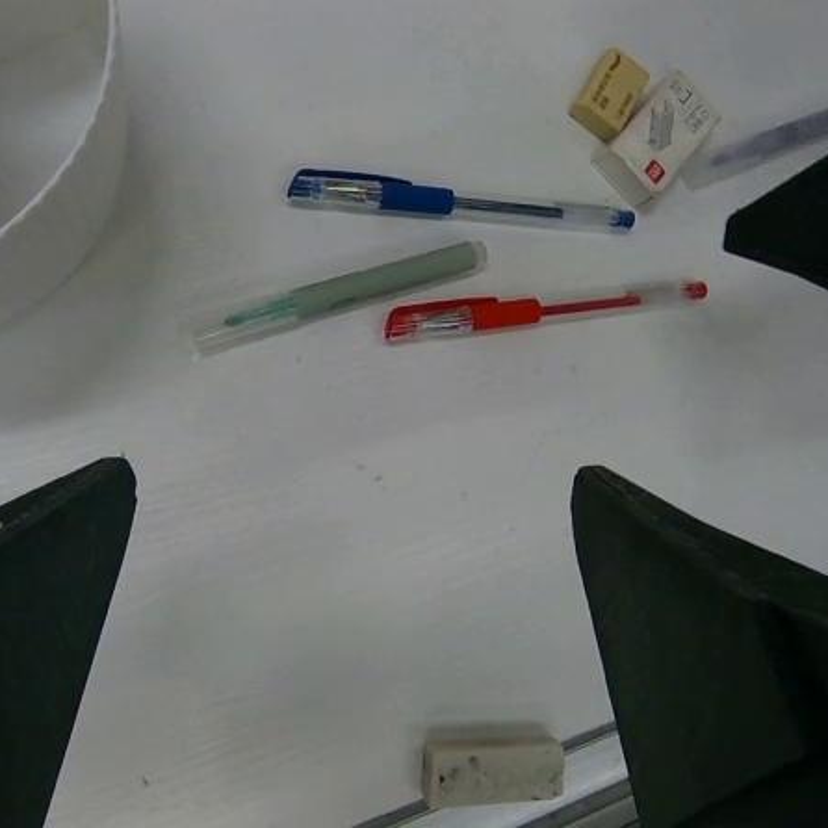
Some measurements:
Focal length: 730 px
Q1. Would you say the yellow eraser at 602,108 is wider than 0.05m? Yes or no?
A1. No

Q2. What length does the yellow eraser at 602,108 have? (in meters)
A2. 0.035

